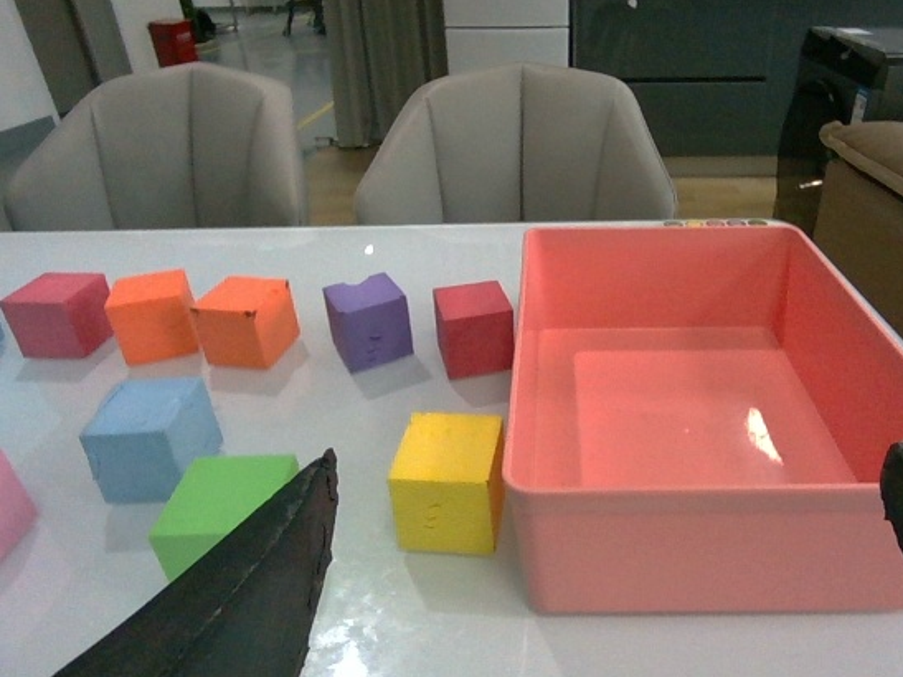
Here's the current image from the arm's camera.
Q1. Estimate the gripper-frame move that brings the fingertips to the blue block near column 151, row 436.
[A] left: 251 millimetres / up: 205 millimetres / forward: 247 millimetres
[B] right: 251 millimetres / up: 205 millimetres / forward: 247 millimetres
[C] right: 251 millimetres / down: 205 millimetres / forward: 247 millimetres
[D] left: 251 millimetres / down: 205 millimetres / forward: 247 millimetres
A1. D

